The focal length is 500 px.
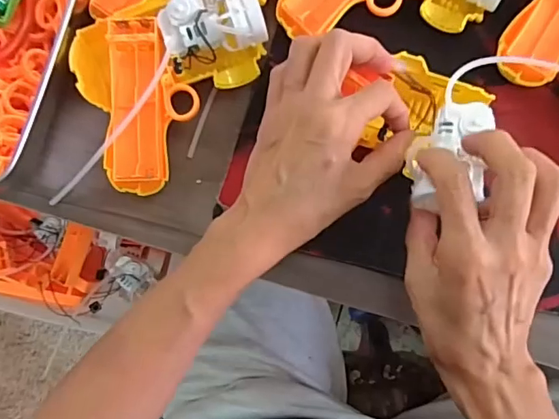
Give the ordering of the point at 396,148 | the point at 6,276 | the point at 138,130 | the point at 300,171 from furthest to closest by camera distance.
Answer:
the point at 6,276 > the point at 138,130 > the point at 396,148 > the point at 300,171

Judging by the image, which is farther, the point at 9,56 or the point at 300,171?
the point at 9,56

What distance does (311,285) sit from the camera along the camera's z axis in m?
0.34

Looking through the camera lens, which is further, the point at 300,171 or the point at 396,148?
the point at 396,148

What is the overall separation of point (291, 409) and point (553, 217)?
0.27 metres

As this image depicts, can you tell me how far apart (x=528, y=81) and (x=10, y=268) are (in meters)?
0.55

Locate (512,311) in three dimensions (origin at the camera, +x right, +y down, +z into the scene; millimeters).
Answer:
(128, 57, 271)

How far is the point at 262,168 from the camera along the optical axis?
31.2cm

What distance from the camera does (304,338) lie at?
48.0 cm

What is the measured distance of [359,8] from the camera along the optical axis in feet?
1.20

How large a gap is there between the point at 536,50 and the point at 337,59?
153 mm

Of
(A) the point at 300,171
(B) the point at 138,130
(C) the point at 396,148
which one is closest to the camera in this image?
(A) the point at 300,171

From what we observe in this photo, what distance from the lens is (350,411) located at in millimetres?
435

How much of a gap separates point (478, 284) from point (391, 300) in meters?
0.09

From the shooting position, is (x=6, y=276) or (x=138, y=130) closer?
(x=138, y=130)

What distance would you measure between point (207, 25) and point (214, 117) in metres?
0.06

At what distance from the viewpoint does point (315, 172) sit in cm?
29.0

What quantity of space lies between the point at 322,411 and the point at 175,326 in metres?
0.20

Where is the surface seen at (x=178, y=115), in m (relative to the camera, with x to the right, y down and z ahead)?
(-0.071, -0.064, 0.352)

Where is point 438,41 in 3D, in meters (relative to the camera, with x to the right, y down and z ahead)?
(0.114, -0.118, 0.368)

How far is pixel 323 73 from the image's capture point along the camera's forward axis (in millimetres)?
298

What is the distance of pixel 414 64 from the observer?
13.18 inches

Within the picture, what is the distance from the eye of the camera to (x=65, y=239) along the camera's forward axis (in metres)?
0.55
